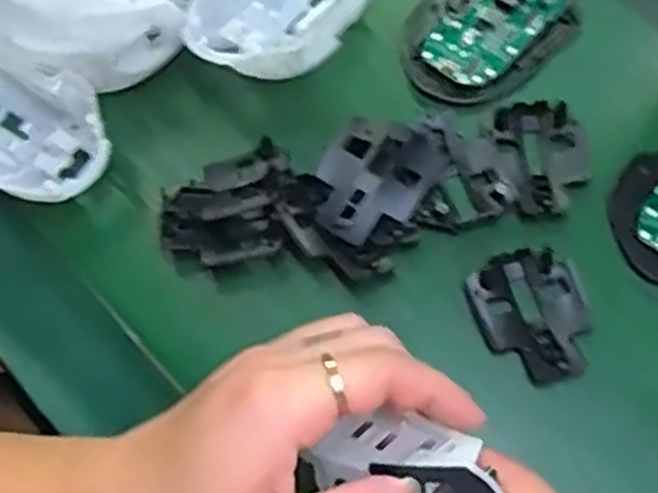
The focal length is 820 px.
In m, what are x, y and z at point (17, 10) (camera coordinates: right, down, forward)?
(-0.152, -0.114, 0.427)

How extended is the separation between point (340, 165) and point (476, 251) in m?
0.080

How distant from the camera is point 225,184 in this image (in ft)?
1.436

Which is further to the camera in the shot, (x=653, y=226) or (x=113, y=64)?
(x=113, y=64)

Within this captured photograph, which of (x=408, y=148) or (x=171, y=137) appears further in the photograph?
(x=171, y=137)

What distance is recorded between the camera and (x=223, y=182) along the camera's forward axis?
43.8cm

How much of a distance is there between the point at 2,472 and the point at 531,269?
0.813ft

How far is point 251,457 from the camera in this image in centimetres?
25.9

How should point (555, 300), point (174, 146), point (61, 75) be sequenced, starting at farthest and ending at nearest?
point (174, 146)
point (61, 75)
point (555, 300)

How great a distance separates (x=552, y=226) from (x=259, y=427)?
20.9 centimetres

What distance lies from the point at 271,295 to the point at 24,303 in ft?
0.435

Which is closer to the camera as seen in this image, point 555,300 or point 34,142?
point 555,300

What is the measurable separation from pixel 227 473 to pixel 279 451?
0.062 ft

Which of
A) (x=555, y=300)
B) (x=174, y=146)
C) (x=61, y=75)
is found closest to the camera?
(x=555, y=300)

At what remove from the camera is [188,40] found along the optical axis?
1.432 ft

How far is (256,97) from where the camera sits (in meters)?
0.461

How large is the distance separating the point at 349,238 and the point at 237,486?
171 mm

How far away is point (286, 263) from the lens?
416mm

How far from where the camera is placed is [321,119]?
46.6cm

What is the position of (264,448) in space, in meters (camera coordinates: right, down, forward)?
(-0.021, 0.065, 0.261)

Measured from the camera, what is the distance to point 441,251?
40.8 cm

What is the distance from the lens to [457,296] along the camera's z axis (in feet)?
1.322

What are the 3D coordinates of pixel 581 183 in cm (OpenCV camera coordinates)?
(12.9, -3.2, 41.5)
